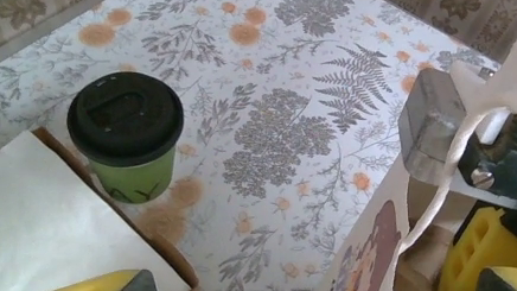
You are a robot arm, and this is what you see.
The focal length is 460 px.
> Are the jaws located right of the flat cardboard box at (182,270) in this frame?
yes
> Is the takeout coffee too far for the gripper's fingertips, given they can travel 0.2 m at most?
yes
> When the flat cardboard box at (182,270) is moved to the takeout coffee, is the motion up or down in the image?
up
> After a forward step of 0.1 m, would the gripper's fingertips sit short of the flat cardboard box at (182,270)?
yes
